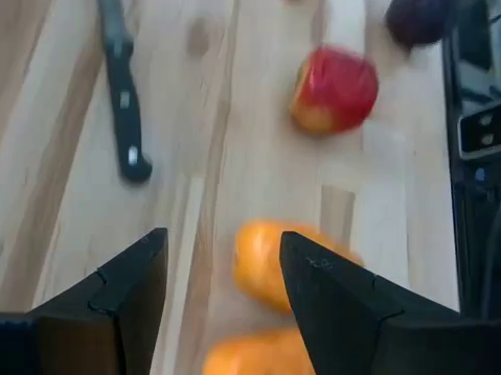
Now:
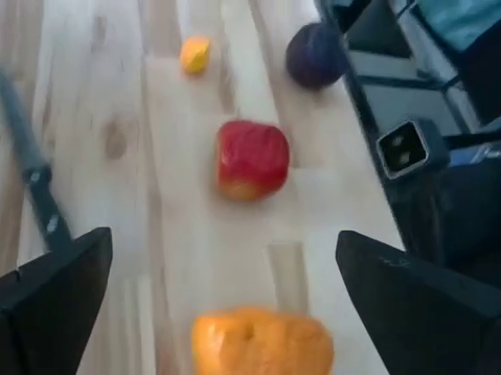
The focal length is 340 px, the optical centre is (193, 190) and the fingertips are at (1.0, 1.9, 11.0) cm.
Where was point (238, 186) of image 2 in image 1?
[317, 112]
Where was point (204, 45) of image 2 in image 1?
out of view
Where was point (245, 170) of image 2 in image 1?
[330, 97]
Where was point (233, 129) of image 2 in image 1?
[330, 52]
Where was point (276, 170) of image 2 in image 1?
[361, 106]
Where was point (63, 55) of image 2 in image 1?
out of view
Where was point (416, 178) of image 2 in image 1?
[492, 162]
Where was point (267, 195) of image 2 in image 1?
[339, 133]
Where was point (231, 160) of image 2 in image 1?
[319, 83]
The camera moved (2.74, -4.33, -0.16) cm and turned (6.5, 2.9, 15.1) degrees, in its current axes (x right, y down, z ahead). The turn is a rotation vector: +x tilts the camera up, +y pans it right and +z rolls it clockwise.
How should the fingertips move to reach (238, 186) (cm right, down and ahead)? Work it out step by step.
Same point in image 1: (317, 112)
Lens distortion: small
Corrected for the turn = (317, 112) rotated by (-6.5, -2.9, -15.1) degrees = (277, 126)
Disparity in y = 126 - 186 = -60 px
Pixels from centre = 126 - 190 = -64 px
Depth = (focal length × move down - pixels from centre × move ahead) / disparity = (340 × (-4.33) - (-64) × (-0.16)) / (-60) = (-1472.2 - 10.24) / (-60) = -1482.44 / (-60) = 24.7 cm
Right of the camera = (x - centre x) × depth / focal length = (238 - 193) × 24.7 / 340 = 3.3 cm
Down from the camera = (y - centre y) × depth / focal length = (186 - 190) × 24.7 / 340 = -0.3 cm
From the fingertips = (right, down, depth) - fingertips = (3.3, -0.3, 24.7) - (1.0, 1.9, 11.0) = (2.3, -2.2, 13.7) cm
Would closing now pinch that exact spot? no
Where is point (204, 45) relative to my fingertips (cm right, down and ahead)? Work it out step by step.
Same point in image 1: out of view, so can't triangulate
Depth by eye ≈ 31.0 cm
Right of the camera ≈ 1.0 cm
Down from the camera ≈ -13.4 cm
From the fingertips = (right, down, depth) - fingertips = (1.0, -13.4, 31.0) - (1.0, 1.9, 11.0) = (0.0, -15.3, 20.0) cm
Would closing now pinch that exact spot? no
